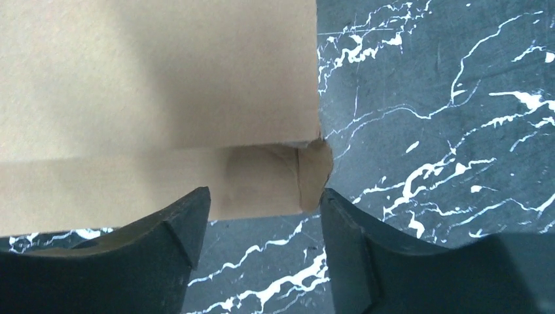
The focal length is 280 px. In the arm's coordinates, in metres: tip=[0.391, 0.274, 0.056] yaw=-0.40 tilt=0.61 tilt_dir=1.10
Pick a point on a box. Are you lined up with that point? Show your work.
Box: at (158, 94)
Going straight down, the gripper lands at: (262, 173)
Gap right in the image ≈ -0.039 m
Gap up in the image ≈ 0.052 m
Image right, in the arm's axes = (cos(yaw), sin(yaw)) = (cos(-0.40), sin(-0.40)) = (0.921, -0.389)
Image up, in the arm's axes = (-sin(yaw), cos(yaw)) = (0.389, 0.921)
Move = gap right × image right + gap up × image up = -0.039 × (0.921, -0.389) + 0.052 × (0.389, 0.921) = (-0.016, 0.063) m
New position = tip + move = (0.391, 0.274) + (-0.016, 0.063) = (0.375, 0.337) m
Length of the move = √((-0.016)² + 0.063²) = 0.065 m
Lined up (within 0.02 m)? 0.065 ≥ 0.02, so no
